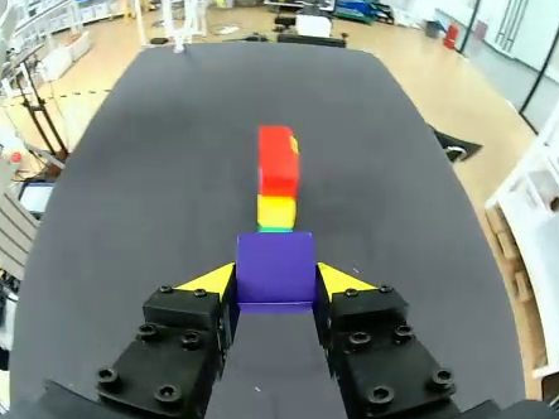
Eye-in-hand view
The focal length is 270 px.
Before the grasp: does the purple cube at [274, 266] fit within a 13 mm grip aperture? No.
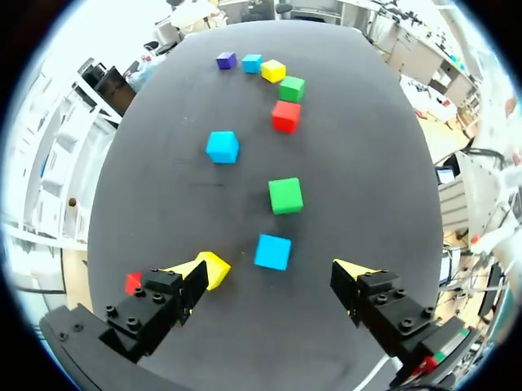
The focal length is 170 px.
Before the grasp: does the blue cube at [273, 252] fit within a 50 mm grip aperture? Yes.
